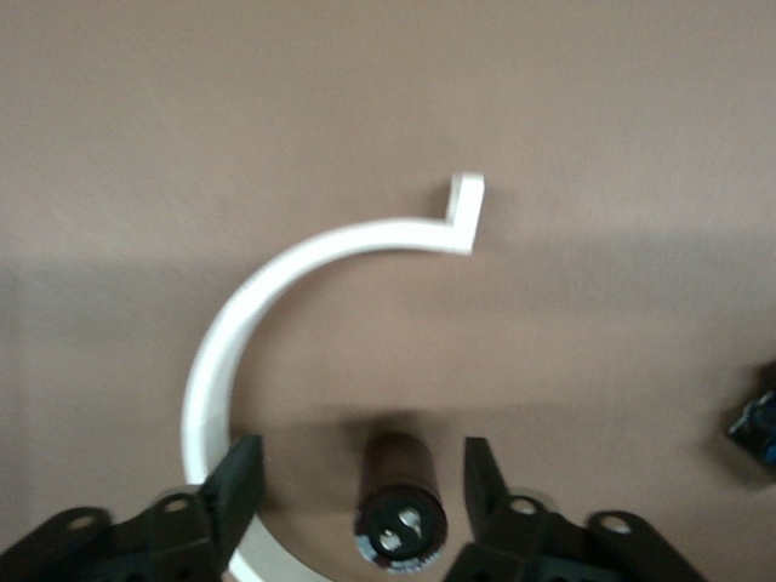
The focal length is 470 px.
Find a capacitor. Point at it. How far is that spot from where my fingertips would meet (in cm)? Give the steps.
Where the fingertips would meet: pixel (362, 473), depth ≈ 16.4 cm
Capacitor: pixel (400, 526), depth ≈ 13.7 cm
Ahead = object depth - fingertip depth = 13.7 - 16.4 = -2.7 cm
Right of the fingertips ≈ 1.3 cm
Down from the fingertips ≈ 0.5 cm
Straight-line distance = √(ahead² + right² + down²) = √((-2.7)² + 1.3² + 0.5²) = 3.0 cm
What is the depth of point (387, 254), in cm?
17.7
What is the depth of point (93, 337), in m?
0.18
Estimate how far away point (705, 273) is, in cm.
17.7
